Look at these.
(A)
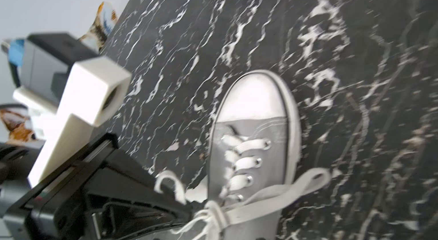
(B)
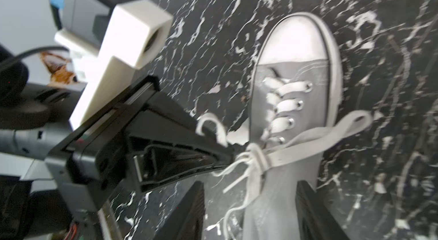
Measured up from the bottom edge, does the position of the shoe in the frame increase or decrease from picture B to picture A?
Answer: Decrease.
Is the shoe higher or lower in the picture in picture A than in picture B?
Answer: Lower.
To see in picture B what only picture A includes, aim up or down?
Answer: Up.
